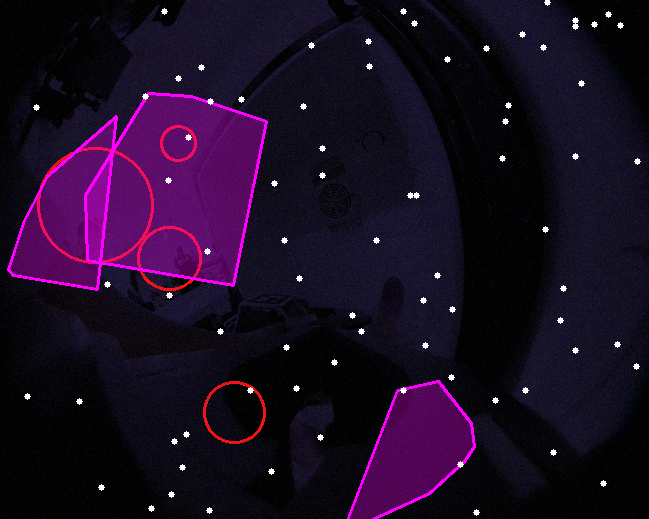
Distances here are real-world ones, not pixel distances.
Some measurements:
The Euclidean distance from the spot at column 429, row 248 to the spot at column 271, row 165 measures 0.404 m.
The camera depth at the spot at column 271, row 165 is 0.325 m.
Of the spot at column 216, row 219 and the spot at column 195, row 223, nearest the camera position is the spot at column 216, row 219.
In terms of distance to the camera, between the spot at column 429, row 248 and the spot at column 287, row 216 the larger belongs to the spot at column 287, row 216.
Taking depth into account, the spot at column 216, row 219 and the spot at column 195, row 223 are 4.991 m apart.
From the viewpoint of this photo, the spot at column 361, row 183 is 0.318 m away.
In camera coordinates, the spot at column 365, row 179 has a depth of 0.310 m.
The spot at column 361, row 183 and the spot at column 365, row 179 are 0.013 m apart.
